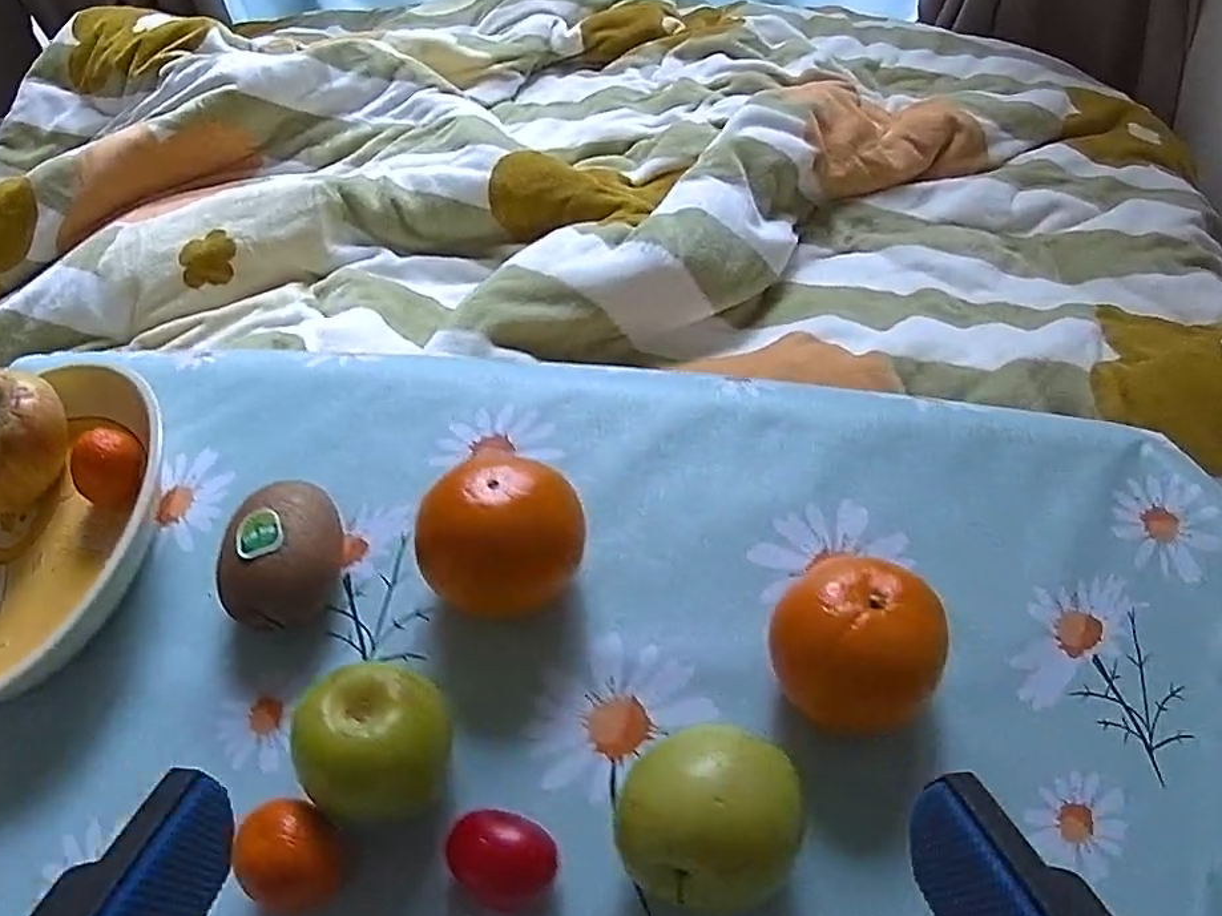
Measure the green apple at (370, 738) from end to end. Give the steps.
Actual size ≈ 4.9 cm
Edges: (364, 663), (378, 823)
Size in pixels = √((378 − 364)² + (823 − 663)²) = 161 px
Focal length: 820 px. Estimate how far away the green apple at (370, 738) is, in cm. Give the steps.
Distance from the camera = focal length × actual size ÷ size in pixels = 820 × 4.9 ÷ 161 = 25.0 cm
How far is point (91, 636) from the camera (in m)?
0.32
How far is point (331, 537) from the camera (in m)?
0.30
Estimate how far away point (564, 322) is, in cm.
55.1
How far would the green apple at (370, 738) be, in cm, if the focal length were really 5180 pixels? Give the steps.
Distance from the camera = focal length × actual size ÷ size in pixels = 5180 × 4.9 ÷ 161 = 157.7 cm
